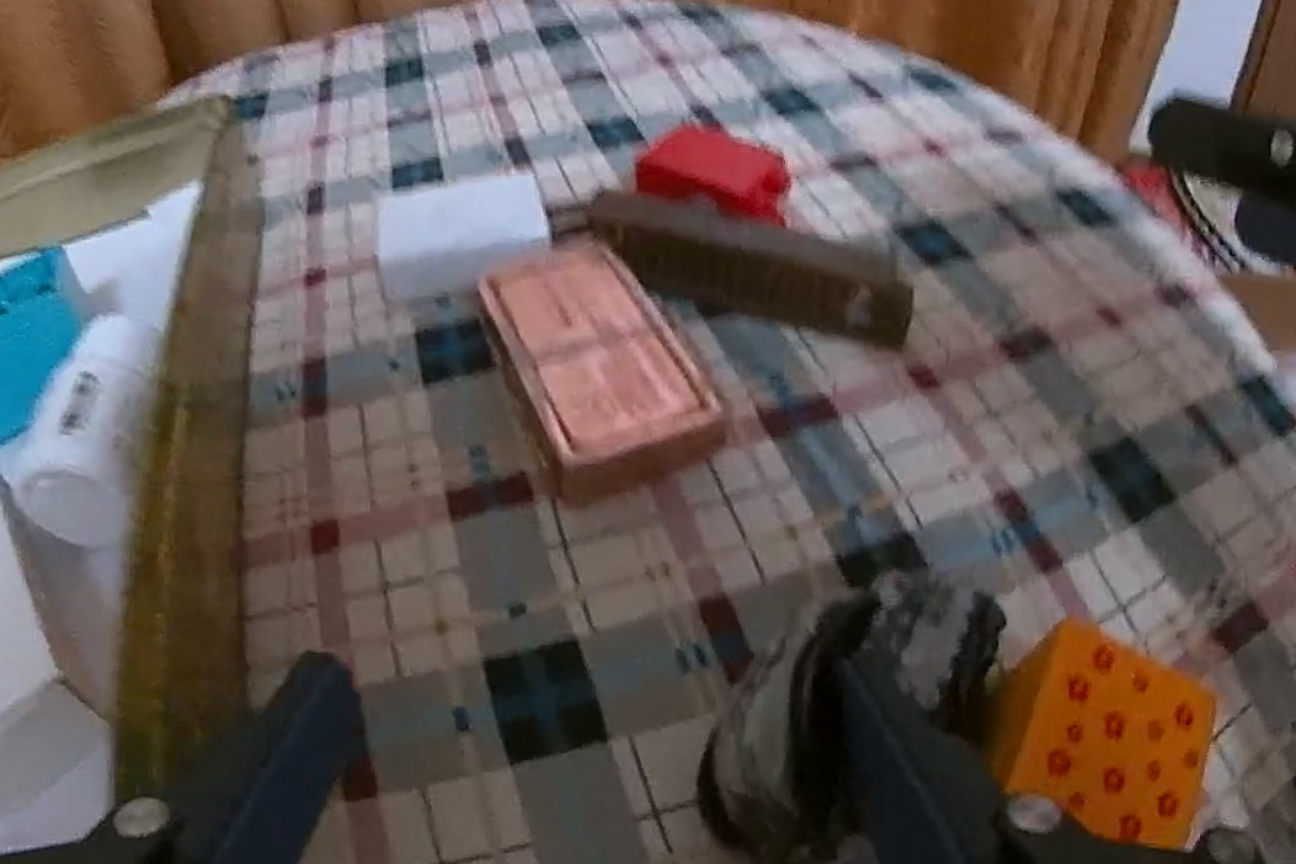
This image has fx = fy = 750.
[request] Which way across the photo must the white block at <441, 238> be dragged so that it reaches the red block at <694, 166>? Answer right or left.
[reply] right
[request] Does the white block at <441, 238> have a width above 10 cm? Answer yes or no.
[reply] No.
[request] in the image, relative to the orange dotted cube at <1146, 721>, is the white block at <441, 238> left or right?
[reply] left
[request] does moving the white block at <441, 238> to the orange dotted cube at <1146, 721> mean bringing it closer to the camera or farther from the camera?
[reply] closer
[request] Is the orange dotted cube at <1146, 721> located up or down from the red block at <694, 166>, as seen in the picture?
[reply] down
